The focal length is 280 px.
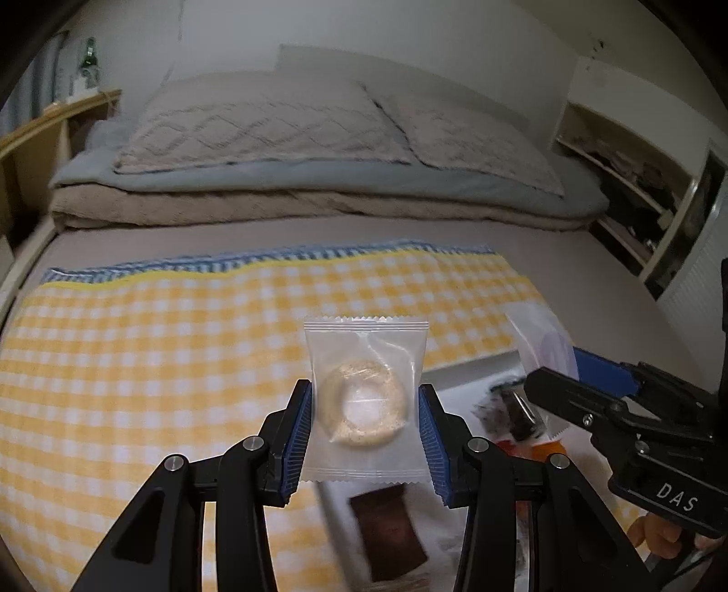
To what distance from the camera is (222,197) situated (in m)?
0.49

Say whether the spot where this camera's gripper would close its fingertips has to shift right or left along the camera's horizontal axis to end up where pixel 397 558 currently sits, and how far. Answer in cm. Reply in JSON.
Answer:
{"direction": "right", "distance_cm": 4.0}

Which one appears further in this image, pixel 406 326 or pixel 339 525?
pixel 339 525

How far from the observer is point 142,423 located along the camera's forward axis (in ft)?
0.74

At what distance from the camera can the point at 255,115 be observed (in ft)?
1.66

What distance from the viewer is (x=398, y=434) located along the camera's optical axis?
0.381 ft

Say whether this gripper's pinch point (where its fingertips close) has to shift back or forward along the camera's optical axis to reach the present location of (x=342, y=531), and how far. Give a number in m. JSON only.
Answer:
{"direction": "forward", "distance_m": 0.079}

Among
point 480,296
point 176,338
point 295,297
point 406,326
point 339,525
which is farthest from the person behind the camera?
point 480,296

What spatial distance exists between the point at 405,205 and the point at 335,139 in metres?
0.23

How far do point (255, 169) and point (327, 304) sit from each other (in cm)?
33.5

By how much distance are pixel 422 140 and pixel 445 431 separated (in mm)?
797

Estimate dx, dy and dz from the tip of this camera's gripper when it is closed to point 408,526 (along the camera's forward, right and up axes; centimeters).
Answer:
(8.9, 5.2, -16.7)

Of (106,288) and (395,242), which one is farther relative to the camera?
(395,242)

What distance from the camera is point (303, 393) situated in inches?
4.32

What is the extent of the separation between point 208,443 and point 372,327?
0.719 feet

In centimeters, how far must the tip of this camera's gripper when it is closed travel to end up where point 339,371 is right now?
1.2

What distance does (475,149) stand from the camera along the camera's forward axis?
714mm

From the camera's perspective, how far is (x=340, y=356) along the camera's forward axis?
0.13 meters

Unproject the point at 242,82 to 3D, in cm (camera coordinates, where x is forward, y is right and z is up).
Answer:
(52.4, -28.7, 59.6)

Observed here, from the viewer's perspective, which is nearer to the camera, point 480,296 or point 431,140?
point 480,296

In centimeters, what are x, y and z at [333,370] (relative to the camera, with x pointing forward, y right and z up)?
(12.7, -0.9, -2.4)

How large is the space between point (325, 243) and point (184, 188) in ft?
0.99

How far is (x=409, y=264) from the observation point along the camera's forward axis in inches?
19.02

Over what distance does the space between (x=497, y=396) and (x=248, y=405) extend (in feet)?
1.00

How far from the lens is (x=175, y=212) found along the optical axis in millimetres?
460

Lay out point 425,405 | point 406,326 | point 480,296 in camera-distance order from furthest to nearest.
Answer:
point 480,296, point 406,326, point 425,405

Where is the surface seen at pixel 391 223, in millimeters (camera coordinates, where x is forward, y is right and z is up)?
(635, 86, 205)
